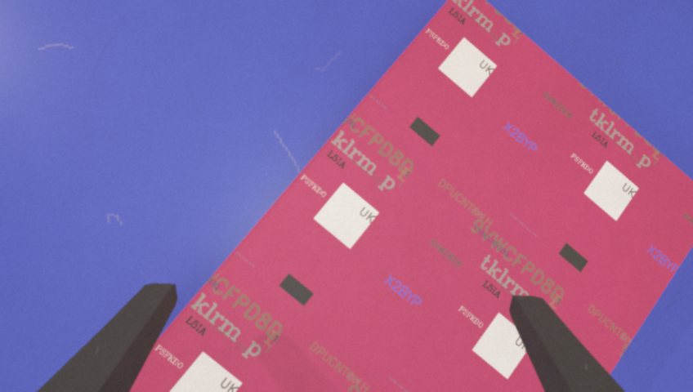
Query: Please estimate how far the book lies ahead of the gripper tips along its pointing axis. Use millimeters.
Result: Approximately 34 mm.
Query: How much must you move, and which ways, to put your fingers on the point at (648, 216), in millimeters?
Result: To get to the point at (648, 216): 107 mm to the right, 0 mm up and 47 mm forward.
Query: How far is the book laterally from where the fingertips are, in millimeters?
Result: 32 mm to the right, more or less.
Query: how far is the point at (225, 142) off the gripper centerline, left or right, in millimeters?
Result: Roughly 42 mm to the left.
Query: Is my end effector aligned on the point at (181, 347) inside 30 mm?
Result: no
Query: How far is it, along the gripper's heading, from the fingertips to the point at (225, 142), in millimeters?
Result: About 54 mm.
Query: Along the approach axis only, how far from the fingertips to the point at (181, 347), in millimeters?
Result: 7 mm or so.
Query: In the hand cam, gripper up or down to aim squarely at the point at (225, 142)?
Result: Needs to go up.
